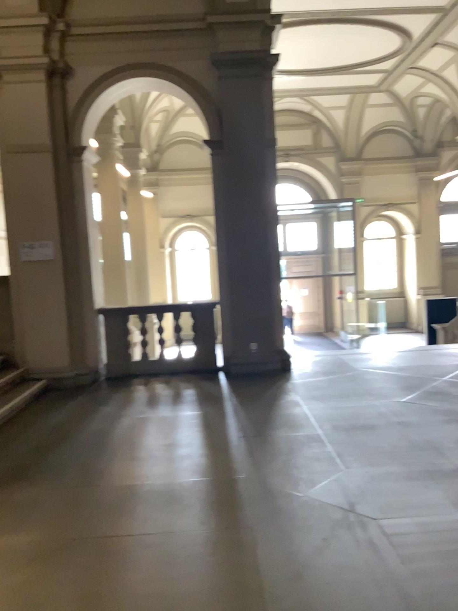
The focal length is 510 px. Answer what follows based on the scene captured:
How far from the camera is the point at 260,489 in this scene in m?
3.46

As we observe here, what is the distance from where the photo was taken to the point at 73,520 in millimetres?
3170

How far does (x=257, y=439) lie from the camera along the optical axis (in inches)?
174

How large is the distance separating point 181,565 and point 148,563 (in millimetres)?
181

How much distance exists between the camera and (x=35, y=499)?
11.5 ft

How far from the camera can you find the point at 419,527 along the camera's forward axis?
9.45ft

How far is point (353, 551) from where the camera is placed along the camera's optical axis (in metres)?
2.68

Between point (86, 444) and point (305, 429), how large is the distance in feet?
6.38

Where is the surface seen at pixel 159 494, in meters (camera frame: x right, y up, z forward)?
(-0.46, -1.32, 3.47)

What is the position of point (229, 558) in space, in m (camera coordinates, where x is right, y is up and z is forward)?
(0.01, -1.36, 2.69)

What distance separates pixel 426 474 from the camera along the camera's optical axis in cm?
353

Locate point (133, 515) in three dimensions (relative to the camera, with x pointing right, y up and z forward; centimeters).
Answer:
(-59, -135, 319)

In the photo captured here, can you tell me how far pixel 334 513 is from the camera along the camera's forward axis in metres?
3.08

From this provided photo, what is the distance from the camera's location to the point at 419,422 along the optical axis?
4.54 meters
